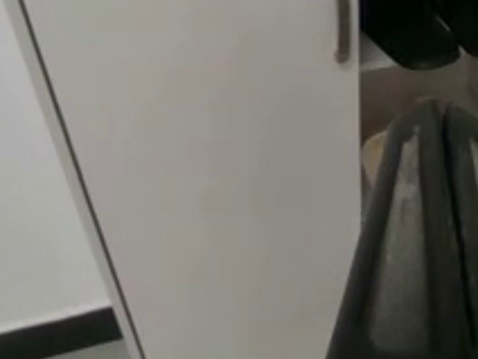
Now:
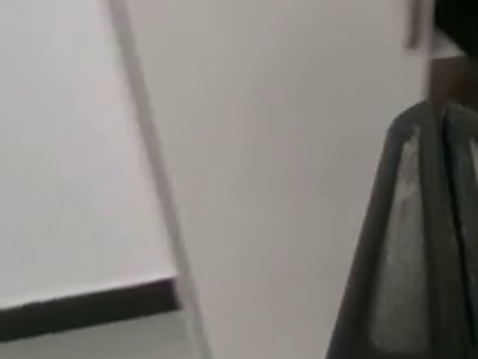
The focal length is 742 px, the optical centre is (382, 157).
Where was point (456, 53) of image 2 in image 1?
[387, 63]
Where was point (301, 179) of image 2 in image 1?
[238, 200]
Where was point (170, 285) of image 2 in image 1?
[106, 315]
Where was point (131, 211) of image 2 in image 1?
[68, 240]
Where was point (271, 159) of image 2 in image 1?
[206, 182]
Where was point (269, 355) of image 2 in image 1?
out of view
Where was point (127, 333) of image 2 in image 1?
out of view
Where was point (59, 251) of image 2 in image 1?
out of view
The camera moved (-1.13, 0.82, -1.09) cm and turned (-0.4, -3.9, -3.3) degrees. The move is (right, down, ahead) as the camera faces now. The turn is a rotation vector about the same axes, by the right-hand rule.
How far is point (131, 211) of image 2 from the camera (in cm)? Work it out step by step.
Same point in image 1: (68, 240)
Lens distortion: small
Without the rotation = (68, 240) rotated by (0.4, 3.9, 3.3) degrees = (122, 216)
Parallax in x = 122 - 131 = -9 px, too small to triangulate
Depth ≈ 103.2 cm
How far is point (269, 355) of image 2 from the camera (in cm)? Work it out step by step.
Same point in image 1: out of view, so can't triangulate
Depth ≈ 85.3 cm
